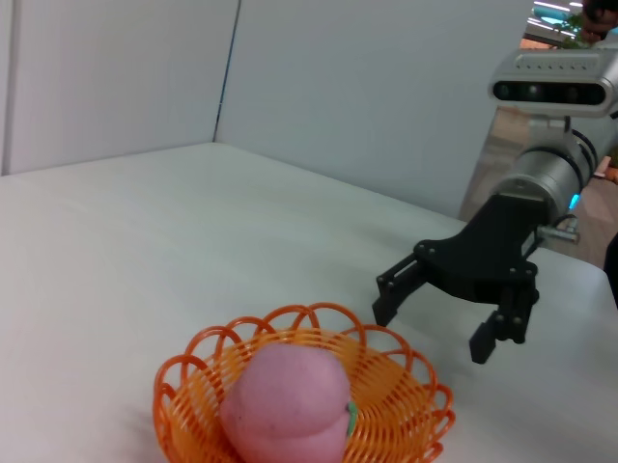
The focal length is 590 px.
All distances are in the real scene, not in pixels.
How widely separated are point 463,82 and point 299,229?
1.031 feet

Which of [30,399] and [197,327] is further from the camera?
[197,327]

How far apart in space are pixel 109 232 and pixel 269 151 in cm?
40.9

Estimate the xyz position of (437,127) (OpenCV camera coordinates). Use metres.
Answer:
(0.175, -0.138, 0.766)

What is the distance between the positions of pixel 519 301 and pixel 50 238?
12.90 inches

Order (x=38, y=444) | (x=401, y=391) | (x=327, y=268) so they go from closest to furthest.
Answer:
(x=38, y=444)
(x=401, y=391)
(x=327, y=268)

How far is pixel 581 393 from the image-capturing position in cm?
40.8

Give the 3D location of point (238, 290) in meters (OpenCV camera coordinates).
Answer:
(-0.047, 0.041, 0.429)

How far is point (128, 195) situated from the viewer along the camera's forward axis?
0.564 m

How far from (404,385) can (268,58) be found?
605 mm

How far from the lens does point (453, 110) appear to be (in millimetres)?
754

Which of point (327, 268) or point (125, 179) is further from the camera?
point (125, 179)

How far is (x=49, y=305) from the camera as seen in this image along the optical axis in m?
0.355

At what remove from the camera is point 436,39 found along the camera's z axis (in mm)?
737

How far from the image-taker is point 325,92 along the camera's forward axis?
801 mm

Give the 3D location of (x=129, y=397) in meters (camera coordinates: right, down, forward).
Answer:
(-0.085, 0.081, 0.293)

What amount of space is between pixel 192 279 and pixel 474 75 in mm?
481

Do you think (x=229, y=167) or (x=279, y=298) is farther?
(x=229, y=167)

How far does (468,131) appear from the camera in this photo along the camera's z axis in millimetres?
755

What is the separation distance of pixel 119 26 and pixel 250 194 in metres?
0.218

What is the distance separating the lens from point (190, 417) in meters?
0.254

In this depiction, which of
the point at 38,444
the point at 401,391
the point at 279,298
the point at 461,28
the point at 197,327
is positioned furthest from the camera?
the point at 461,28

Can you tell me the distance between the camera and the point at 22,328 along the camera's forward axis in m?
0.326
